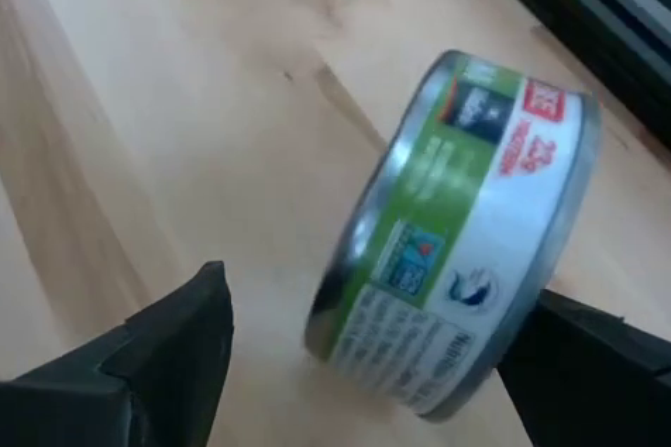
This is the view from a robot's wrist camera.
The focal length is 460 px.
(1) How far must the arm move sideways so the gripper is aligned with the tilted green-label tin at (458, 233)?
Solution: right 0.014 metres
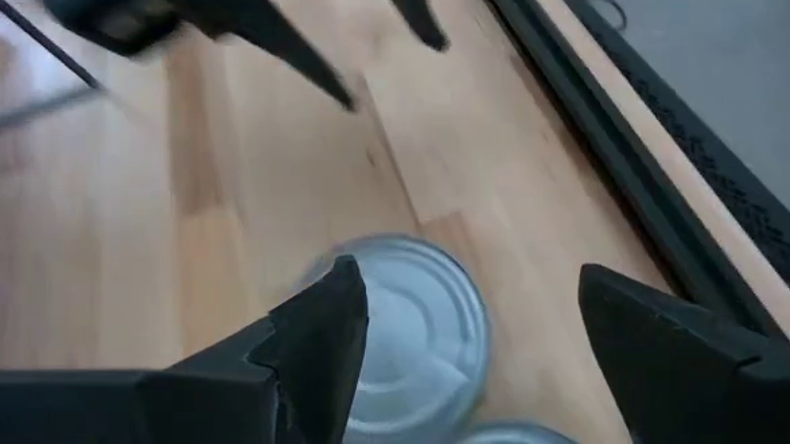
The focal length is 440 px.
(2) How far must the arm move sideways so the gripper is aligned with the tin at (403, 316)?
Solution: left 0.024 metres
